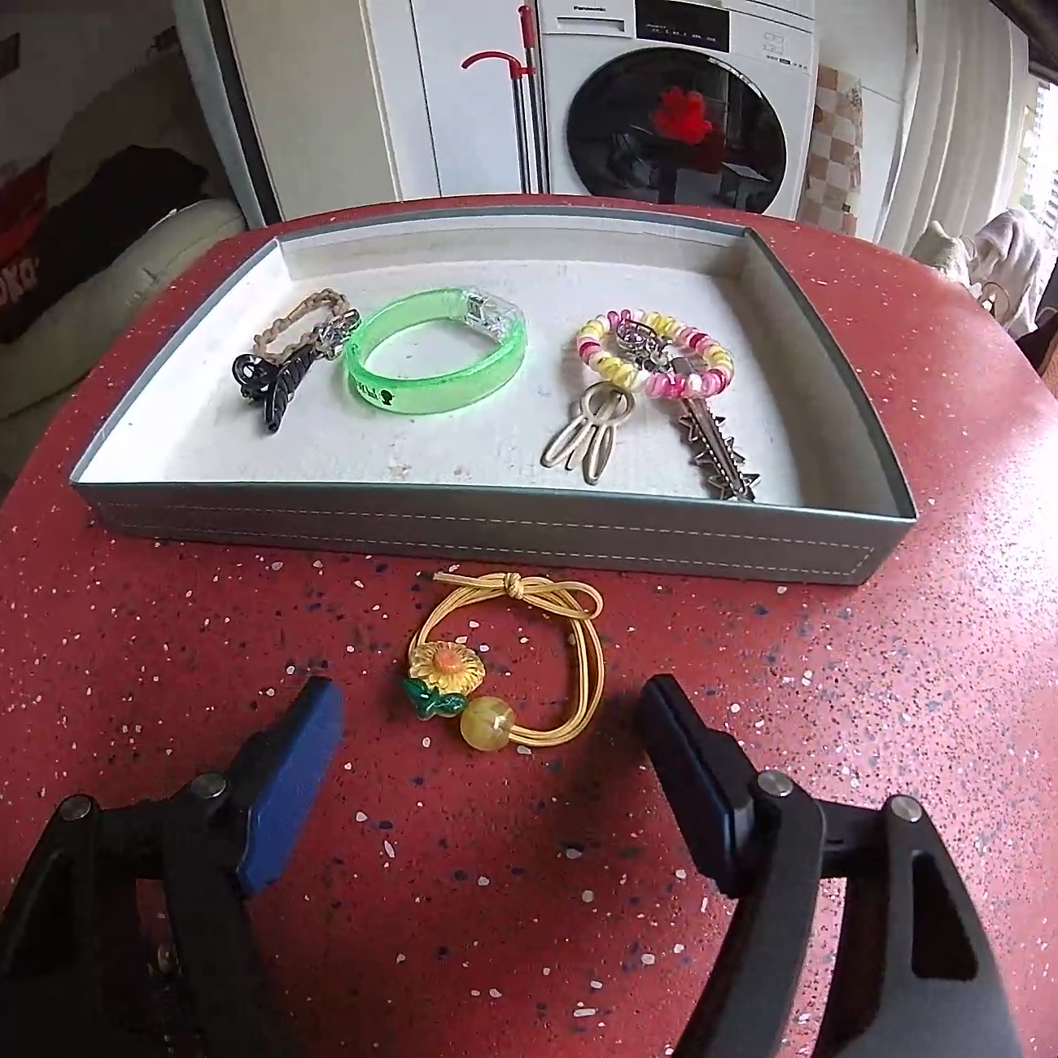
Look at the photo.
Q: Looking at the yellow bead charm seen at (486, 721), how wide is it?
A: 1.2 centimeters
Q: How far is the yellow bead charm seen at (486, 721) from me, looking through this camera?
A: 11.4 centimeters
